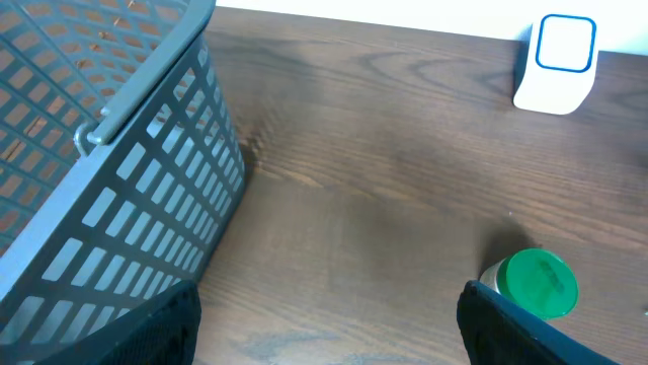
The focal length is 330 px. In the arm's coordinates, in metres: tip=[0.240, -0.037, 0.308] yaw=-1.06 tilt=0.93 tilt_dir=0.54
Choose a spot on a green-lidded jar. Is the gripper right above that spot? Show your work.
Green-lidded jar: at (532, 277)
Where the gripper would land: (335, 339)
Offset right in the picture ~ 0.193 m
Offset up in the picture ~ 0.052 m
Picture right, in the arm's axes = (cos(yaw), sin(yaw)) = (cos(-1.06), sin(-1.06)) = (0.489, -0.872)
Picture up, in the arm's axes = (-sin(yaw), cos(yaw)) = (0.872, 0.489)
Move = offset right * picture right + offset up * picture up = 0.193 * (0.489, -0.872) + 0.052 * (0.872, 0.489) = (0.140, -0.143) m
Goal = tip + move = (0.240, -0.037) + (0.140, -0.143) = (0.380, -0.180) m
Distance to move = sqrt(0.140**2 + (-0.143)**2) = 0.200 m
Lined up (within 0.02 m)? 0.200 >= 0.02, so no
